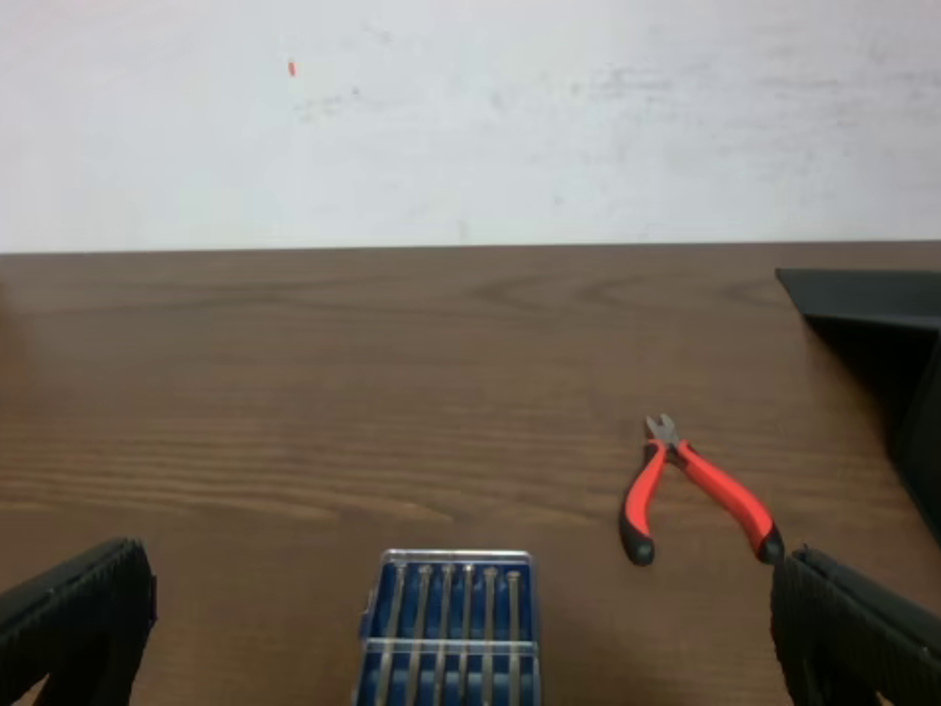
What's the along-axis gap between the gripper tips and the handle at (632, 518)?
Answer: Looks like 168 millimetres.
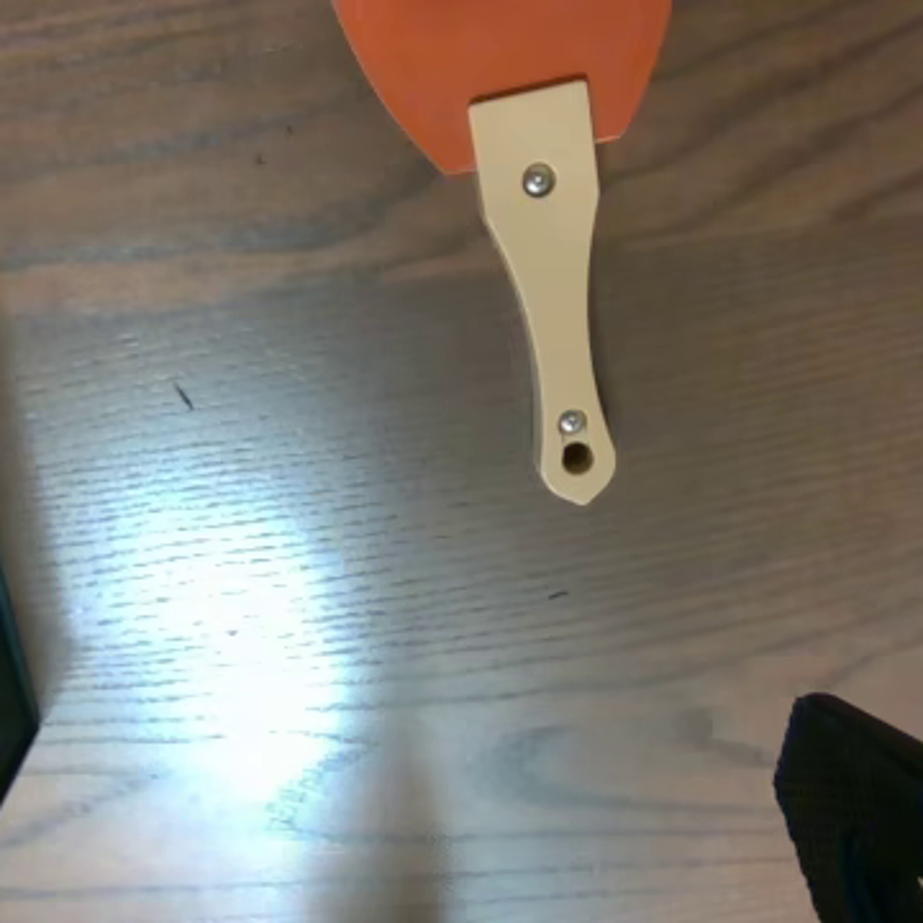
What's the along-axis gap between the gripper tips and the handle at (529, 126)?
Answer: Looks like 178 millimetres.
